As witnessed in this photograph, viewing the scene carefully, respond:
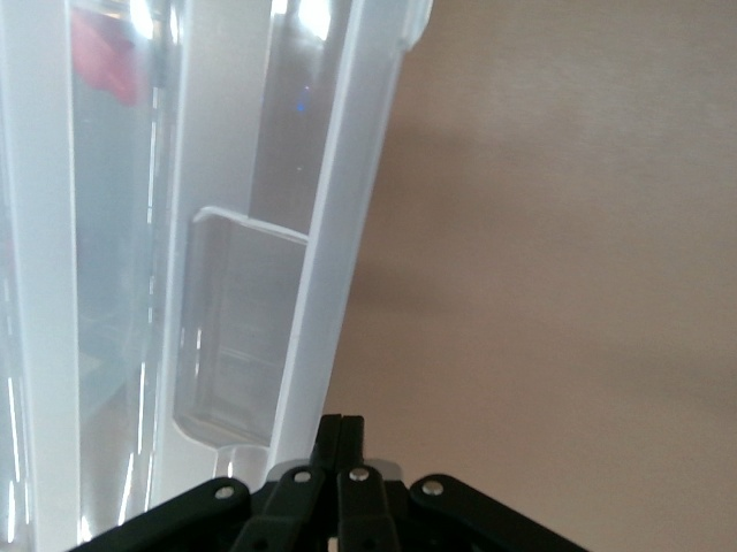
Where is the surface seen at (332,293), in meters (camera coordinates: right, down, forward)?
(-0.013, 0.005, 0.151)

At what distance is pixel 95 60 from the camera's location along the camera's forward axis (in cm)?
21.6

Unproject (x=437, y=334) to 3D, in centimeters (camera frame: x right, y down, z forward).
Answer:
(4.7, 4.0, 31.7)

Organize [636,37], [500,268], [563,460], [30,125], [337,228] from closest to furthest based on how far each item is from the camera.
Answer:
[337,228], [30,125], [636,37], [500,268], [563,460]

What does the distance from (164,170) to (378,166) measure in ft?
0.425

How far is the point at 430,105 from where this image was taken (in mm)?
269

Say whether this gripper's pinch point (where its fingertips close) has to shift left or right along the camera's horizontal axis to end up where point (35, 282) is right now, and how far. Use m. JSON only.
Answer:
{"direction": "left", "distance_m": 0.137}

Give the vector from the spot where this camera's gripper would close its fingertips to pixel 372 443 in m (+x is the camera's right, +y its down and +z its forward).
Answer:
(0.012, 0.075, 0.198)

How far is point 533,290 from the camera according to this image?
0.291 m

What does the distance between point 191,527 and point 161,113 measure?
9.14 inches

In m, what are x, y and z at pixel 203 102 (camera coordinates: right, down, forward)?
(-0.100, -0.104, 0.262)

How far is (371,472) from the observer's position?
0.388ft

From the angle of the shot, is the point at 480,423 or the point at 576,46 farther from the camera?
the point at 480,423

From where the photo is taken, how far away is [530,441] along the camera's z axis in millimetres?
327

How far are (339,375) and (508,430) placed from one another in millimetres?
133

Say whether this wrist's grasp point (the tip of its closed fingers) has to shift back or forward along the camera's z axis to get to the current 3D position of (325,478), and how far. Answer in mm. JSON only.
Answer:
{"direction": "back", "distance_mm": 44}

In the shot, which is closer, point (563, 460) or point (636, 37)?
point (636, 37)

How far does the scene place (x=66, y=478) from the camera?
23.0cm

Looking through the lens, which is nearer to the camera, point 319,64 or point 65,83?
point 65,83

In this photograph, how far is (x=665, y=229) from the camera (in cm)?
26.1

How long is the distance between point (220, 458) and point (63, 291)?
0.398 feet

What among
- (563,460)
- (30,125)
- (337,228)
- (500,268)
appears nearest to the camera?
(337,228)

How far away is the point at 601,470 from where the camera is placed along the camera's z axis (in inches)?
12.67

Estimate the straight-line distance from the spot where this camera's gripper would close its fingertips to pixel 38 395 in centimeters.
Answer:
15.5

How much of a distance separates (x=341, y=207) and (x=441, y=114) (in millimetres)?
158

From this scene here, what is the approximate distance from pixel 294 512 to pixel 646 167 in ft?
0.852

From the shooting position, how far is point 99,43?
0.217m
